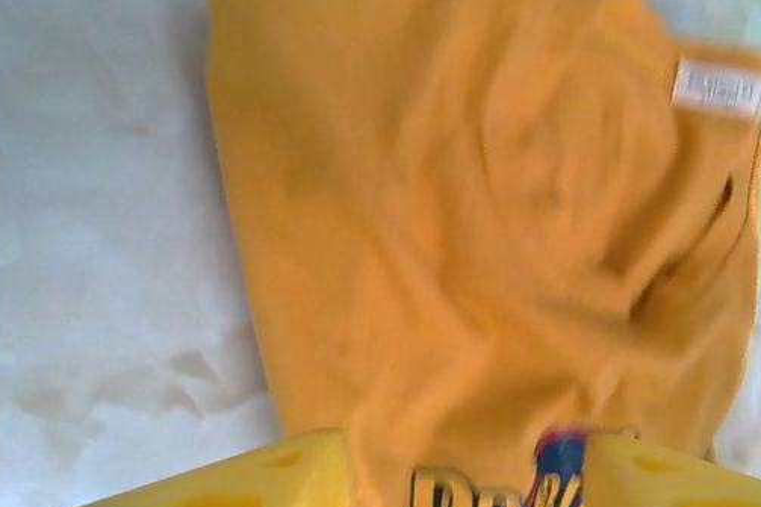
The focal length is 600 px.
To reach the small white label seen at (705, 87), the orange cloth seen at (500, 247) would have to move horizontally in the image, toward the right.
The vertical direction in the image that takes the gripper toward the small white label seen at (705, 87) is up.
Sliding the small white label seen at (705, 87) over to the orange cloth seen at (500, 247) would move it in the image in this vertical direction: down.
